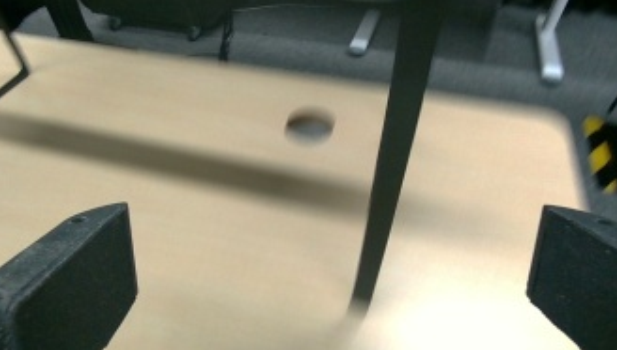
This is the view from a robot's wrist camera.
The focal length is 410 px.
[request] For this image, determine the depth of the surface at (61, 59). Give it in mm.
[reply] Maybe 469mm.
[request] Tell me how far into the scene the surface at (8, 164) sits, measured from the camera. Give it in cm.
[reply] The camera is 34.2cm from the surface at (8, 164).
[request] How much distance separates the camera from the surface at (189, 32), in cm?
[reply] Somewhere near 183.3cm.
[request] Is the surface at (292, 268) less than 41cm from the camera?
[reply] yes
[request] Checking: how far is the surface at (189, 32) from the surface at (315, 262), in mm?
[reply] ~1791mm
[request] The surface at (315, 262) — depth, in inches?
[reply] The depth is 10.8in.
